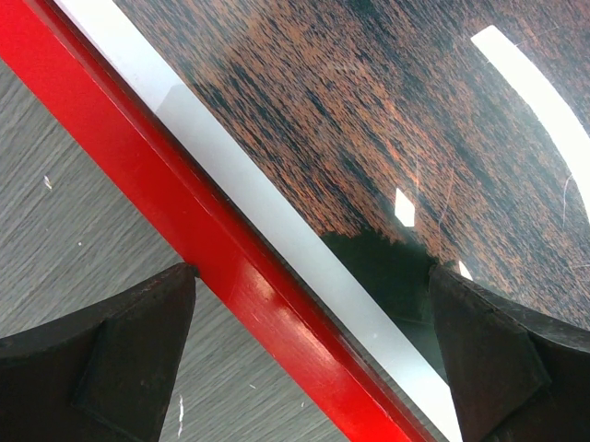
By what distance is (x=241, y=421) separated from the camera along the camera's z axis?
0.191m

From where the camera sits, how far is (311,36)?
0.444 feet

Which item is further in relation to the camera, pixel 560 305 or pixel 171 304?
pixel 560 305

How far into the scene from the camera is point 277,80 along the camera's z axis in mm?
140

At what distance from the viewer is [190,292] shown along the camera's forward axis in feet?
0.474

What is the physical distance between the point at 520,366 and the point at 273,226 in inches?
3.80

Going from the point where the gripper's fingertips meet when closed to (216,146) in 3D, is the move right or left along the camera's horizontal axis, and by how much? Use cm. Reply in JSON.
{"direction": "left", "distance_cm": 3.5}

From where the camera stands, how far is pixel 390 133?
5.48 inches

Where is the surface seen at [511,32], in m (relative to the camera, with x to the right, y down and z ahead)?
(0.070, -0.061, 0.125)

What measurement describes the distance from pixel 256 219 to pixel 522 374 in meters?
0.102

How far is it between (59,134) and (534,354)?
176mm

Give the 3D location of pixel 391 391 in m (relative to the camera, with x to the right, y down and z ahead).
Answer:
(0.042, 0.074, 0.169)

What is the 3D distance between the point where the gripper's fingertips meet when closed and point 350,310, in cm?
2.6

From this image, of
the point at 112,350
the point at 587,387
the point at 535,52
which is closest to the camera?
the point at 587,387

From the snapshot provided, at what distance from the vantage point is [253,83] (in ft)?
0.466

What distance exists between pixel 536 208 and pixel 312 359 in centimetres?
10.0

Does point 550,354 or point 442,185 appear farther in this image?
point 442,185

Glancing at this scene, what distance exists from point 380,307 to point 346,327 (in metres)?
0.017

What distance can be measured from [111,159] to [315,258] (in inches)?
3.20

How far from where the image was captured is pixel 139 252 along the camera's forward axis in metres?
0.172

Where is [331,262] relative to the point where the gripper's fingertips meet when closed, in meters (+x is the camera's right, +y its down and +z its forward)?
(0.008, -0.002, 0.006)

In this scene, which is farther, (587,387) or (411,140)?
(411,140)

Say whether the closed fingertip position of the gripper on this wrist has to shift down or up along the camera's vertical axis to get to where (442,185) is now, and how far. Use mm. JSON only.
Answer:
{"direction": "up", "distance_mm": 32}

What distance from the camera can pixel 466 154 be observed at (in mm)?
137

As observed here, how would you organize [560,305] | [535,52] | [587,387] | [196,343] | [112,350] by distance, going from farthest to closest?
[196,343], [560,305], [535,52], [112,350], [587,387]

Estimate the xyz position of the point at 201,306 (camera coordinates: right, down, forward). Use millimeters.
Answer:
(-40, 37, 175)

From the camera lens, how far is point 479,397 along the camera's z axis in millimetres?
100
